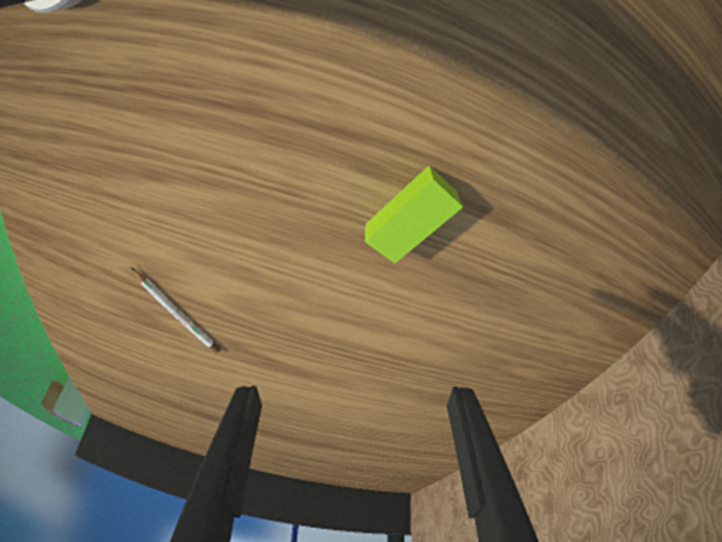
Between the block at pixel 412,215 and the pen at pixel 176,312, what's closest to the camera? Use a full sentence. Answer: In the comparison between the block at pixel 412,215 and the pen at pixel 176,312, the closer to the camera is the block.
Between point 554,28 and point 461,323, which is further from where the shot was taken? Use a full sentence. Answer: Between point 461,323 and point 554,28, the greater distance from the camera belongs to point 461,323.
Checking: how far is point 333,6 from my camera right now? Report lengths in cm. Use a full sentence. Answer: Point 333,6 sits 16.0 centimetres from the camera.
